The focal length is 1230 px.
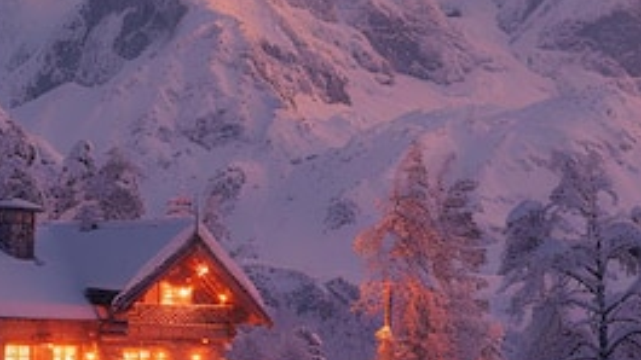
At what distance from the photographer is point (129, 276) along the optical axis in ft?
124

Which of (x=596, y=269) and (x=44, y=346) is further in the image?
(x=44, y=346)

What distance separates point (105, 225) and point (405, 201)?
11601 mm

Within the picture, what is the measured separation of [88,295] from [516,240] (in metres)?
17.6

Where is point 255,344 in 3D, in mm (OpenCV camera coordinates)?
(-3922, 9898, 73420)

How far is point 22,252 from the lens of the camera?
39.4 meters

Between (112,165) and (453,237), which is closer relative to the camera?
(453,237)

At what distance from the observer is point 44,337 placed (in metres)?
37.3

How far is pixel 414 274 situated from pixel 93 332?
13.3m

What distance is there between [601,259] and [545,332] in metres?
1.89

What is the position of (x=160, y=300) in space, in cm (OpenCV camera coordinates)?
(-513, 390, 3934)

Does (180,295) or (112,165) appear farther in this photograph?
(112,165)

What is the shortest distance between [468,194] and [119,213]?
20.1 metres

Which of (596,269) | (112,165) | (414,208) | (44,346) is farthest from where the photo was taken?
(112,165)

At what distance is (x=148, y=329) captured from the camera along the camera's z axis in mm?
38921

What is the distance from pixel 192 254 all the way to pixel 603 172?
18.3m

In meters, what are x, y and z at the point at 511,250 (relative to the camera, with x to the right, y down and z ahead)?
(3.90, 1.43, 25.00)

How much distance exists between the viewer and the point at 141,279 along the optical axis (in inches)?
1473

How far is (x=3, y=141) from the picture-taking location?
67.9 metres

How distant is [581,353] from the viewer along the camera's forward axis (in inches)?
918

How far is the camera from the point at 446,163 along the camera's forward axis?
179ft

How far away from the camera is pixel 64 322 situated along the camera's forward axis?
3755 centimetres

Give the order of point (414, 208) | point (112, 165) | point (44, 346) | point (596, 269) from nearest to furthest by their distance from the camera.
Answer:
point (596, 269), point (44, 346), point (414, 208), point (112, 165)
